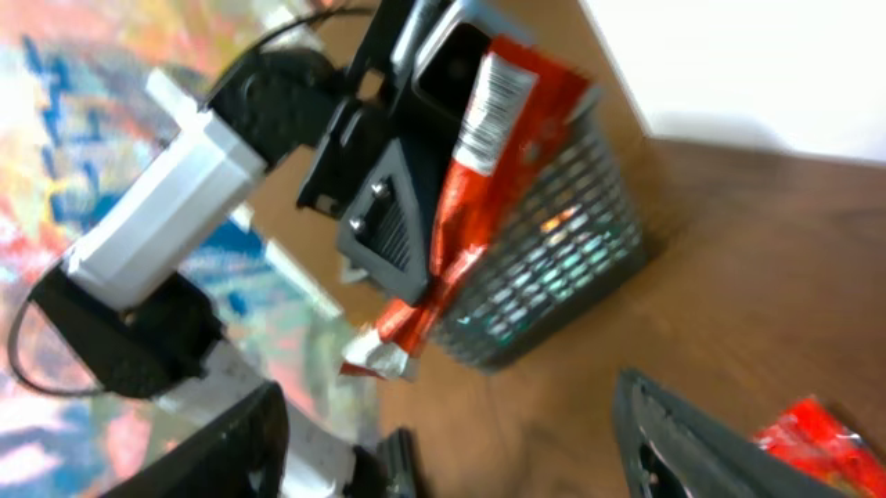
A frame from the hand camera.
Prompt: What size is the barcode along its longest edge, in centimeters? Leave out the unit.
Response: 3.2

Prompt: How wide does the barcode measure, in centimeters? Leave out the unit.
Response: 1.4

